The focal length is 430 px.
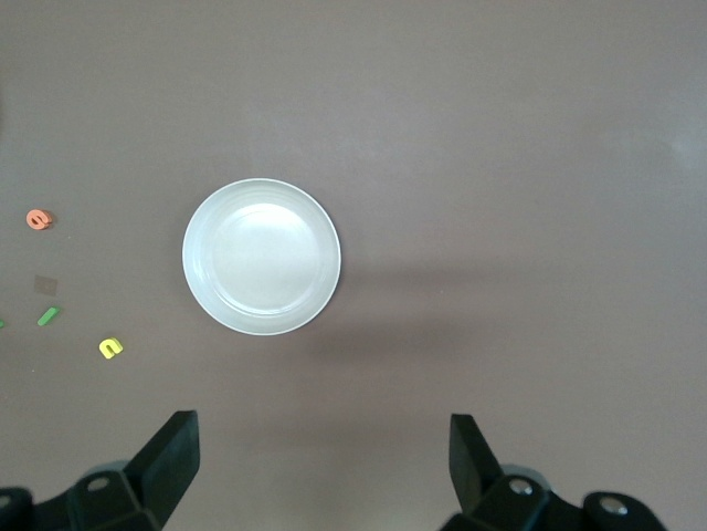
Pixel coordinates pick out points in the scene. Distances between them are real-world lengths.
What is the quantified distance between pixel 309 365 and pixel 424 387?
160 millimetres

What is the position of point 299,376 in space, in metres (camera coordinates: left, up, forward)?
(0.077, -0.149, 0.583)

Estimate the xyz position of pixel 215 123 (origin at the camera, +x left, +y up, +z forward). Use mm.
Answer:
(176, 180, 534)

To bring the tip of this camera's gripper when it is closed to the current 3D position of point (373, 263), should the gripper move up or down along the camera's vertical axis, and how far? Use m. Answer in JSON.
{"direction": "up", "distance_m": 0.064}

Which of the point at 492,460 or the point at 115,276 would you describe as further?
the point at 115,276

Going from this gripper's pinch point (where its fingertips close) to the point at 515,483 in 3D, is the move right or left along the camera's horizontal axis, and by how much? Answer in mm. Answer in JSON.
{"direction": "right", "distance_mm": 50}

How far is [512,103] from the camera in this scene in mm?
531

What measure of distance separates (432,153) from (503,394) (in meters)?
0.338

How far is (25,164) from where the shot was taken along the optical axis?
0.541m

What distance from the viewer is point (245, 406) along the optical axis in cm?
58.9

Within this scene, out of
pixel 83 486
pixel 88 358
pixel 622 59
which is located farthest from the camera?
pixel 88 358

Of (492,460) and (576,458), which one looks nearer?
(492,460)

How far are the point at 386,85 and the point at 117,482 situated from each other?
1.686ft

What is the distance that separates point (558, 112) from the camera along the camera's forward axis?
532mm

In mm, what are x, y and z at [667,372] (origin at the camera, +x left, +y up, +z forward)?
(-427, -144, 580)

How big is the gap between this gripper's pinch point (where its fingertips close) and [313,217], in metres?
0.402

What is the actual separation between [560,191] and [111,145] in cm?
57.7

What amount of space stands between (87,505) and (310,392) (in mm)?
501

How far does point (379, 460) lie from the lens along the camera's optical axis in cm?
59.8

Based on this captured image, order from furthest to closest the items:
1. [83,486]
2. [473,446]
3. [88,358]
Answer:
[88,358] → [473,446] → [83,486]

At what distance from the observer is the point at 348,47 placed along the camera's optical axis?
52.0 cm

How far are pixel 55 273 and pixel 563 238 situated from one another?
67.2cm

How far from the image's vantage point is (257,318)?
0.560 meters

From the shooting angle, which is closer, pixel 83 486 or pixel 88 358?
pixel 83 486

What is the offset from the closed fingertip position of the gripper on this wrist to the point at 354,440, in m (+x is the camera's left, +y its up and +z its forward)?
(-0.008, -0.182, 0.431)

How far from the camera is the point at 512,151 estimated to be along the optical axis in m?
0.540

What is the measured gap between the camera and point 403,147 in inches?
21.21
